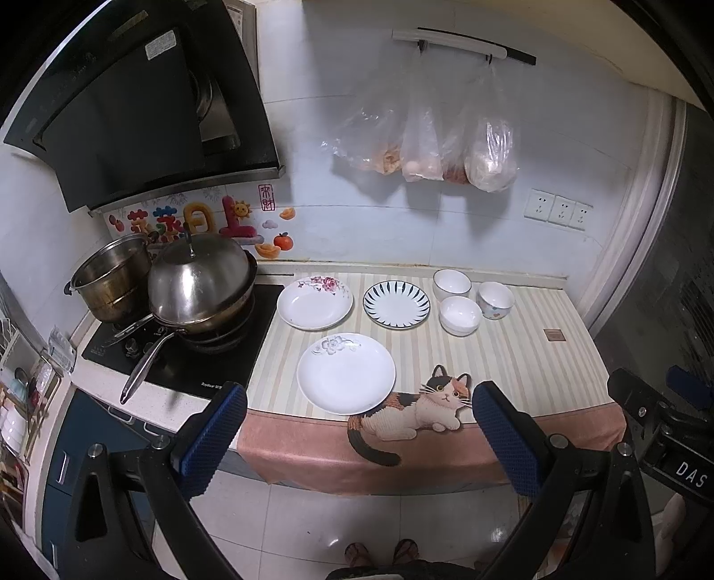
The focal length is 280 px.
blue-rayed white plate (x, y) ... x=396, y=304
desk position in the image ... x=527, y=366
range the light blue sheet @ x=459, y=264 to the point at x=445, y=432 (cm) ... Can't see any light blue sheet
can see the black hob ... True
